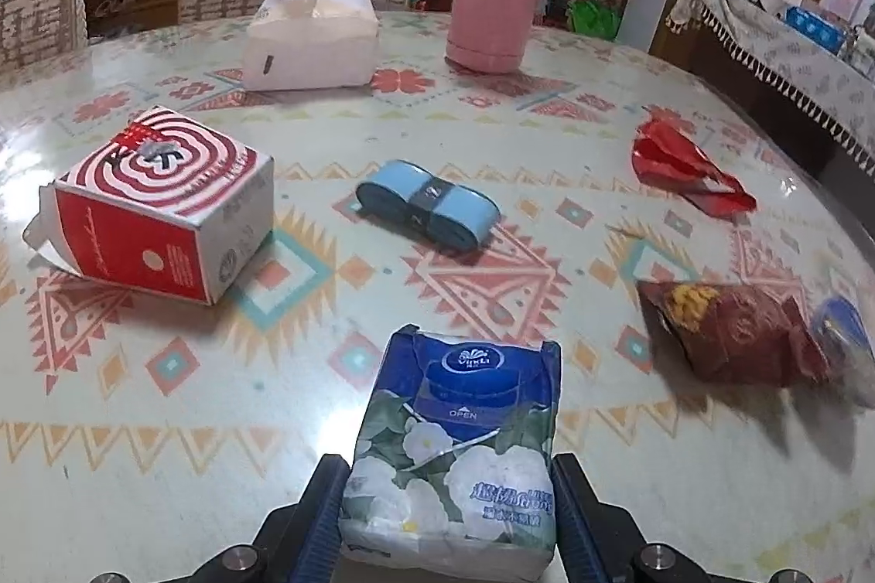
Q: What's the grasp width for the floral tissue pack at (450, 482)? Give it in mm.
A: 48 mm.
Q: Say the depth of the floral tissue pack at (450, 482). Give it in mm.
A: 107 mm.
